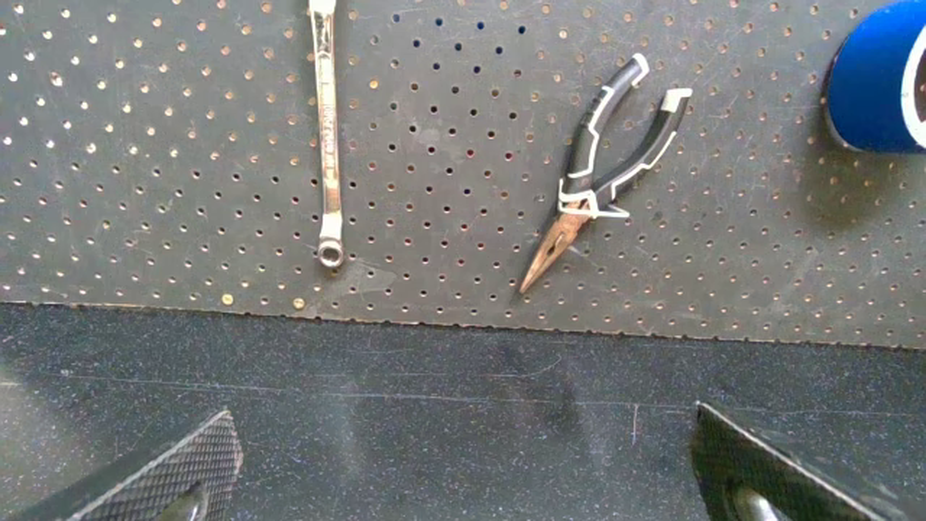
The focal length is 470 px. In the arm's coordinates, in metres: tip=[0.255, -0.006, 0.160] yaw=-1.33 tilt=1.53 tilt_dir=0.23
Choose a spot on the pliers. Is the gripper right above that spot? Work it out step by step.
Pliers: pixel (585, 149)
Where the gripper would land: below the image
Error right in the image ≈ 0.073 m
Error up in the image ≈ 0.244 m
Image right, in the arm's axes = (cos(yaw), sin(yaw)) = (cos(-1.33), sin(-1.33)) = (0.238, -0.971)
Image up, in the arm's axes = (-sin(yaw), cos(yaw)) = (0.971, 0.238)
Move = error right × image right + error up × image up = 0.073 × (0.238, -0.971) + 0.244 × (0.971, 0.238) = (0.254, -0.013) m
Target = tip + move = (0.255, -0.006) + (0.254, -0.013) = (0.509, -0.019) m
Length of the move = √(0.254² + (-0.013)²) = 0.254 m
Lined up (within 0.02 m)? 0.254 ≥ 0.02, so no
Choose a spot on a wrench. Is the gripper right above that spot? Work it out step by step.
Wrench: pixel (332, 130)
Where the gripper would land: below the image
Error right in the image ≈ -0.091 m
Error up in the image ≈ 0.230 m
Image right, in the arm's axes = (cos(yaw), sin(yaw)) = (cos(-1.33), sin(-1.33)) = (0.238, -0.971)
Image up, in the arm's axes = (-sin(yaw), cos(yaw)) = (0.971, 0.238)
Move = error right × image right + error up × image up = -0.091 × (0.238, -0.971) + 0.230 × (0.971, 0.238) = (0.202, 0.143) m
Target = tip + move = (0.255, -0.006) + (0.202, 0.143) = (0.457, 0.137) m
Length of the move = √(0.202² + 0.143²) = 0.247 m
Lined up (within 0.02 m)? 0.247 ≥ 0.02, so no
